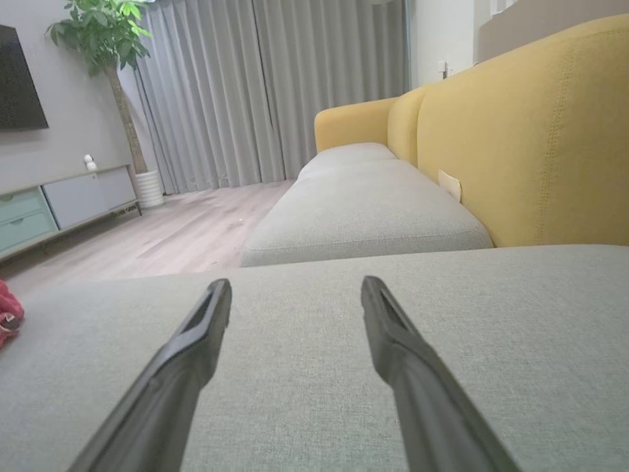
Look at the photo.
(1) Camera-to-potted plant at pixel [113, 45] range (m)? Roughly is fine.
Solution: 2.9
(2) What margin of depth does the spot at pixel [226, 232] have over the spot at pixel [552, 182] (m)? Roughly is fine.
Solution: 1.6
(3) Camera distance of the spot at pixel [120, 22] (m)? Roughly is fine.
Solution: 2.9
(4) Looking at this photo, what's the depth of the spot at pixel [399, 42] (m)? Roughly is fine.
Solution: 3.5
